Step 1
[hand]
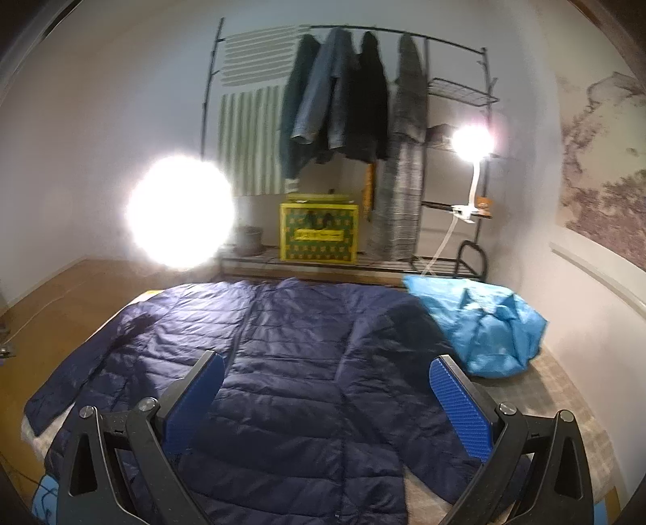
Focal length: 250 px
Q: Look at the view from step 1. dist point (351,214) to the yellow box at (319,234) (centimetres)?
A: approximately 16.6cm
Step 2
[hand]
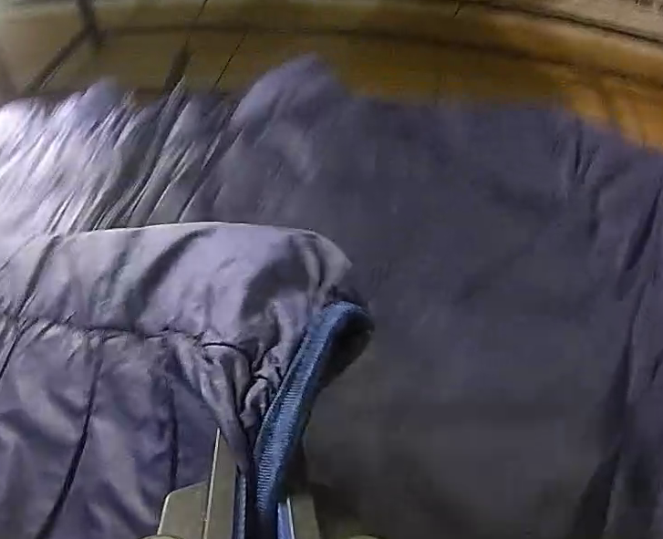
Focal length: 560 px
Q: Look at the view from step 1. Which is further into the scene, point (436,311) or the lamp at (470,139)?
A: the lamp at (470,139)
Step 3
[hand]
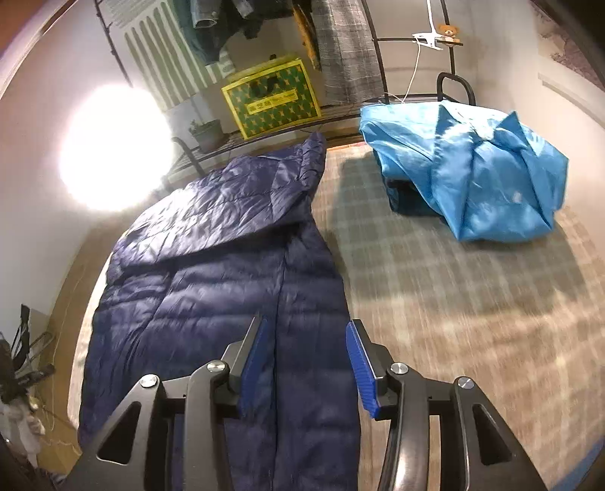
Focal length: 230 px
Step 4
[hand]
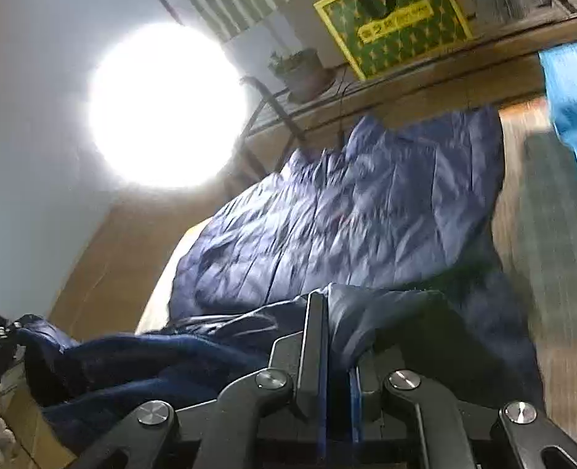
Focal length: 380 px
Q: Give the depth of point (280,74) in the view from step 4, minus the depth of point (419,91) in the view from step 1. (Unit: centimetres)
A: 47.1cm
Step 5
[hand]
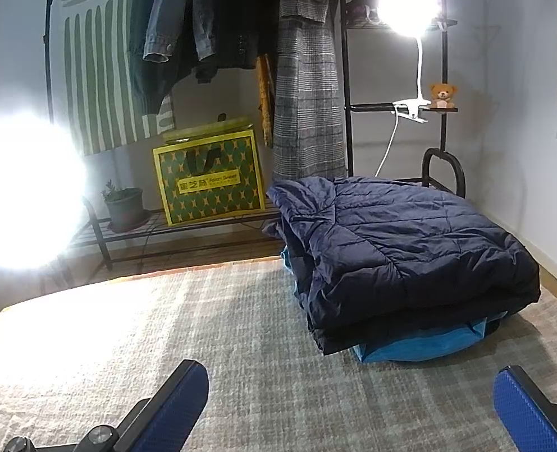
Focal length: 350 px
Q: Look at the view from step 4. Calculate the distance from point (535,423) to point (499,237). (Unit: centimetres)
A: approximately 34.3cm
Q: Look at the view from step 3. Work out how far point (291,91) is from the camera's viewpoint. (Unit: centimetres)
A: approximately 70.6cm
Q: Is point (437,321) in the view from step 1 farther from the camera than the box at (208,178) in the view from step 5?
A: no
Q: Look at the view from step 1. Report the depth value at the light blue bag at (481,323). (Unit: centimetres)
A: approximately 39.8cm
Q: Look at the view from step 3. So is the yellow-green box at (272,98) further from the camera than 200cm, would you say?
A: no
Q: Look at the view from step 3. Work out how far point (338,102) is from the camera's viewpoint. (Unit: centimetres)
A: approximately 63.7cm
